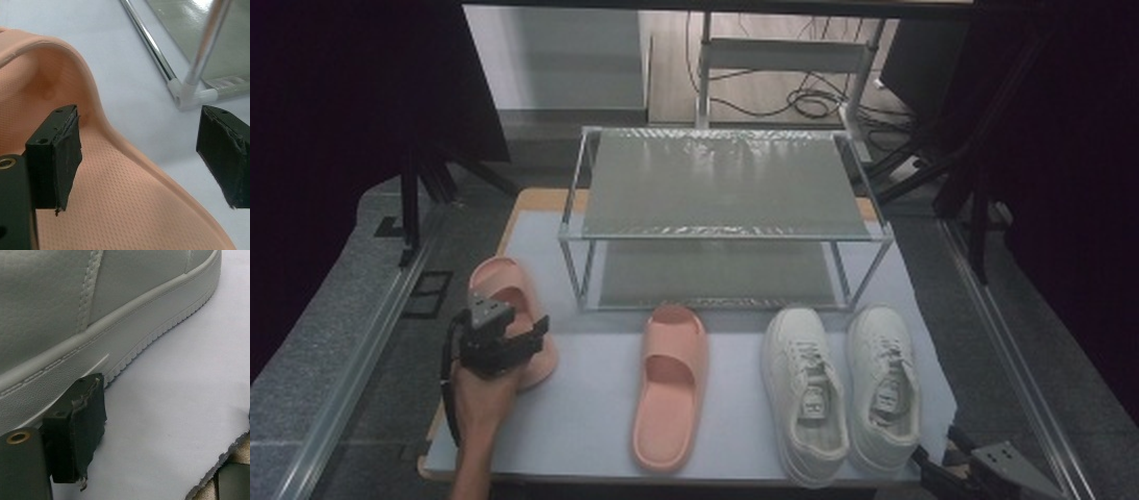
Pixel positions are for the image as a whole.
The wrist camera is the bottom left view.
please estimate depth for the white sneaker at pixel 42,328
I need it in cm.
8 cm or so.
